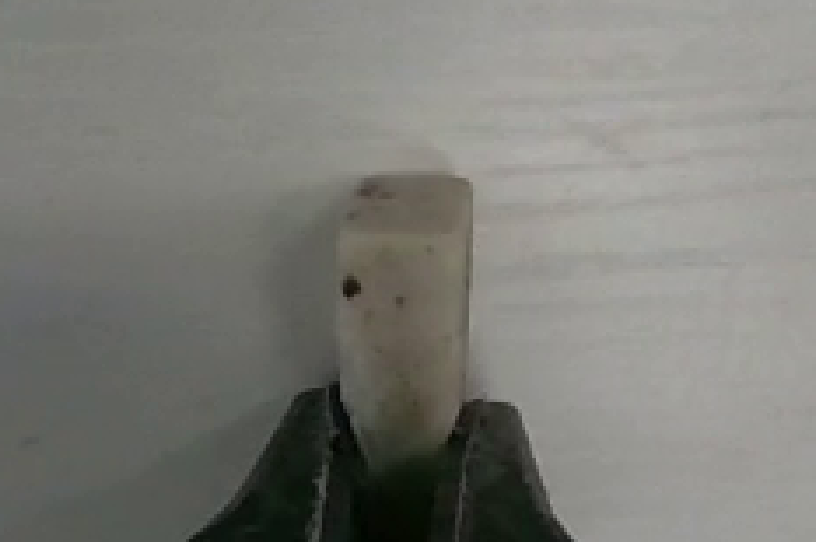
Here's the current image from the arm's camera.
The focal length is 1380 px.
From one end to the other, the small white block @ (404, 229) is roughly 2.8 cm.
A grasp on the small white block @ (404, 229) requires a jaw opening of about 1.3 cm.
